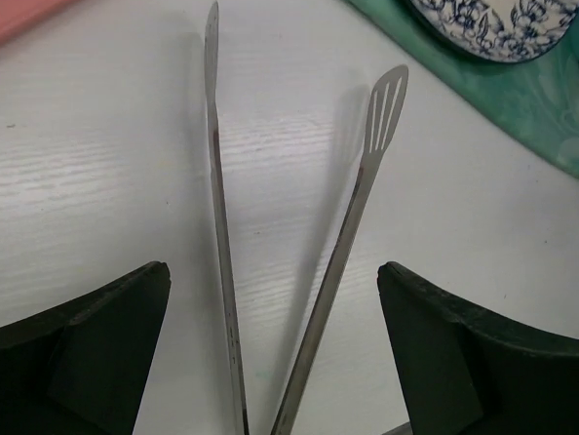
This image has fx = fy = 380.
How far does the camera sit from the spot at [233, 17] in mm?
226 millimetres.
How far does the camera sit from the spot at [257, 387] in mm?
235 millimetres.
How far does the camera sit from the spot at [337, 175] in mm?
255 millimetres.
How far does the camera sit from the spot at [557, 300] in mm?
343 millimetres.
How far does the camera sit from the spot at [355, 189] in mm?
259 millimetres.
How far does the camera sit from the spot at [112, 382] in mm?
100 millimetres.
